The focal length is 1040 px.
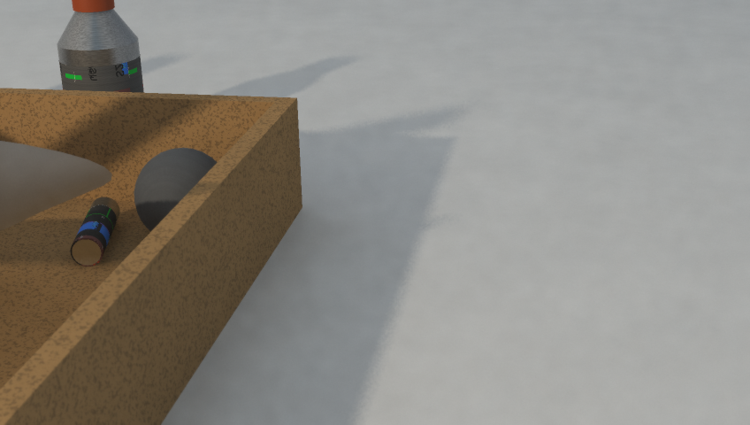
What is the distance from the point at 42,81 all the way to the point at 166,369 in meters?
0.62

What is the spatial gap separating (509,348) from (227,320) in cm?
14.7

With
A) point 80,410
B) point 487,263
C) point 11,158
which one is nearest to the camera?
point 80,410

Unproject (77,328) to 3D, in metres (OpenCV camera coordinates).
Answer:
(-0.109, 0.042, 0.380)

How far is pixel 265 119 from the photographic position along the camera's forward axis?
2.026 ft

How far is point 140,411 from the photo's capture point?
430mm

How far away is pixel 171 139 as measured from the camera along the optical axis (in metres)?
0.67

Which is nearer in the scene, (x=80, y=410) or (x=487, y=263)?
(x=80, y=410)

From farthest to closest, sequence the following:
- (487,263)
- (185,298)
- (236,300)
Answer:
(487,263)
(236,300)
(185,298)

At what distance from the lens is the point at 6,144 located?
0.41 m

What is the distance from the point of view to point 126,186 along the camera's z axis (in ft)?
2.27

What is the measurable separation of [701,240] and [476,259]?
0.14 metres

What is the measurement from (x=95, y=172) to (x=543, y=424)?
0.762 feet

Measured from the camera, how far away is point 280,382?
1.591ft

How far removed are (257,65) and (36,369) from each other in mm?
723

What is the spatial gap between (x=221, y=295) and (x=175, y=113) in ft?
0.59

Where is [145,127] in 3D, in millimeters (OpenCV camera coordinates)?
(-149, -55, 673)

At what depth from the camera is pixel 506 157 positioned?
2.538ft

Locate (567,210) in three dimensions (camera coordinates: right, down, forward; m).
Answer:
(0.125, -0.001, 0.675)

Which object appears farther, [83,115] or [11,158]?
[83,115]

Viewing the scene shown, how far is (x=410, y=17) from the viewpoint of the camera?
49.33 inches

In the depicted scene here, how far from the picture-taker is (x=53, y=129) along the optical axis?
0.69 m
